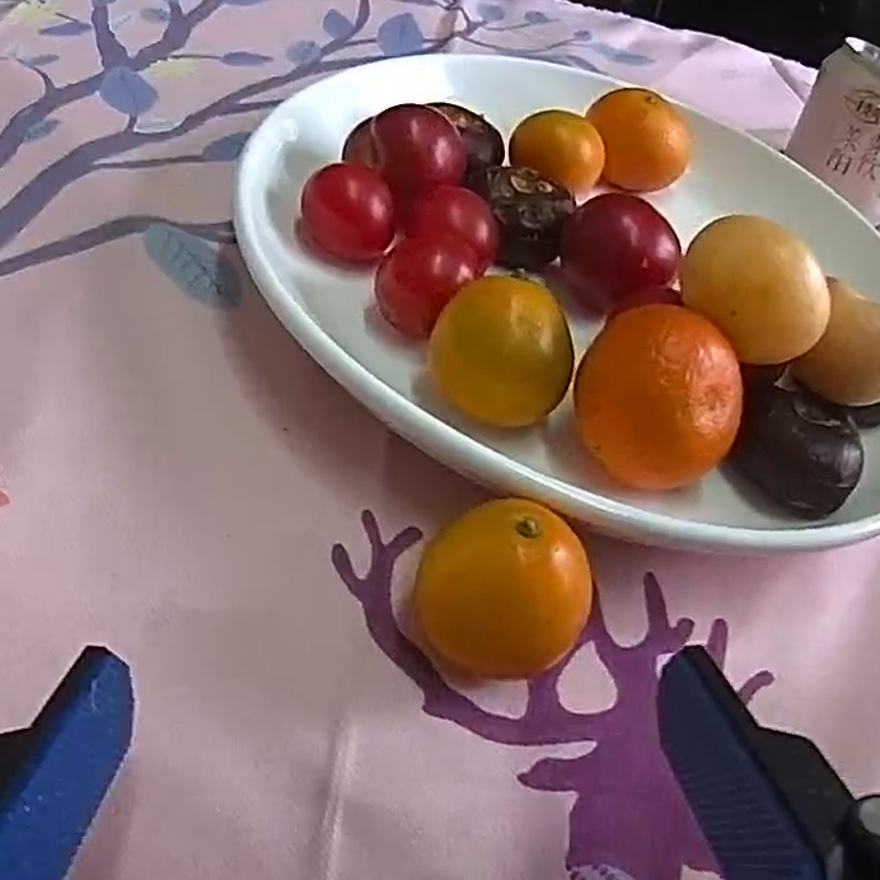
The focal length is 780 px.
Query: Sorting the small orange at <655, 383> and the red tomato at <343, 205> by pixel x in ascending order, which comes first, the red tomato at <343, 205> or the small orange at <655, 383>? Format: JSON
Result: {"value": "the red tomato"}
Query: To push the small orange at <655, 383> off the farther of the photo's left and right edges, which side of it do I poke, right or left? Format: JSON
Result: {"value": "right"}
